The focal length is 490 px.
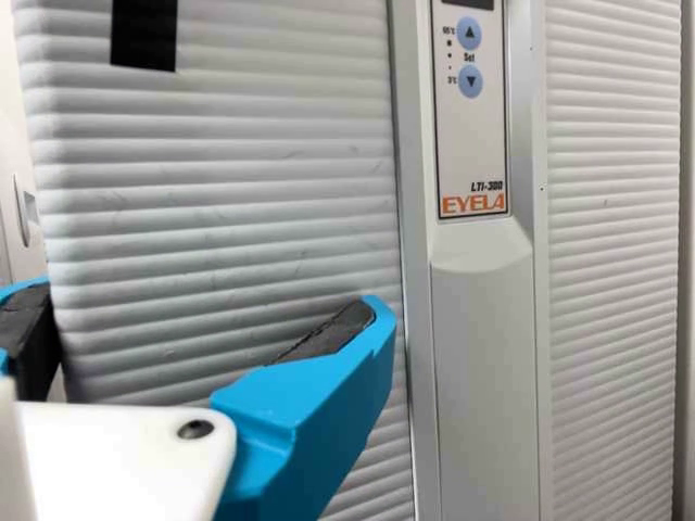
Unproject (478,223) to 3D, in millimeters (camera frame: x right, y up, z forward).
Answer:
(42, 12, 156)

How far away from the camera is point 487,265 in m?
0.157

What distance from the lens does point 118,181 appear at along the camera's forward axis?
111mm

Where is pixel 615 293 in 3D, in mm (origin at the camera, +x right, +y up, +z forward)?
(97, -12, 178)

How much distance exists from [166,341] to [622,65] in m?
0.171

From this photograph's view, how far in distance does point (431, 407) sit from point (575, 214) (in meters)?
0.082

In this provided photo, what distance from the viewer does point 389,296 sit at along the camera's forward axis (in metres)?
0.147

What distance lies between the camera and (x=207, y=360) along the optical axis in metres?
0.125

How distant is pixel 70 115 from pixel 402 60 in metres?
0.087

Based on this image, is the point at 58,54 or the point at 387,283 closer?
the point at 58,54

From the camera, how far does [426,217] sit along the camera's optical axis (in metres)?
0.149

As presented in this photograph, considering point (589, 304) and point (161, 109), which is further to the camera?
point (589, 304)

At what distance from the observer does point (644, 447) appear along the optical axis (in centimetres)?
19.2

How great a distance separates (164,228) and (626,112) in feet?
0.516

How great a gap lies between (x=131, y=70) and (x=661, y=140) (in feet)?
0.579

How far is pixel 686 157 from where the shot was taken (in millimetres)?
185

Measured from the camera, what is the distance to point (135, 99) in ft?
0.365

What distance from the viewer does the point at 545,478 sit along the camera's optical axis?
173mm

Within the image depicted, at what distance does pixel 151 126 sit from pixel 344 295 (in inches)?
2.61

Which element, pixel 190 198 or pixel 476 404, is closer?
pixel 190 198

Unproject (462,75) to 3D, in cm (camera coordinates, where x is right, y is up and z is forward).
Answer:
(3.5, 5.6, 14.9)
